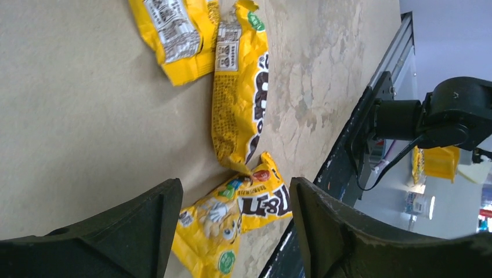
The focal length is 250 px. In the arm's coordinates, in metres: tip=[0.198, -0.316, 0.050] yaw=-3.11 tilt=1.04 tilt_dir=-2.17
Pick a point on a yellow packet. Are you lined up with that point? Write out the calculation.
Yellow packet: pixel (241, 51)
Where the gripper would land if it went straight down: (196, 173)
Offset right in the image ≈ 0.009 m
Offset up in the image ≈ 0.080 m
Image right, in the arm's axes = (cos(yaw), sin(yaw)) = (cos(-3.11), sin(-3.11)) = (-1.000, -0.032)
Image up, in the arm's axes = (-sin(yaw), cos(yaw)) = (0.032, -1.000)
Move = offset right × image right + offset up × image up = 0.009 × (-1.000, -0.032) + 0.080 × (0.032, -1.000) = (-0.006, -0.080) m
Target = tip + move = (0.198, -0.316) + (-0.006, -0.080) = (0.192, -0.396) m
Length of the move = √((-0.006)² + (-0.080)²) = 0.080 m
Lined up (within 0.02 m)? 0.080 ≥ 0.02, so no
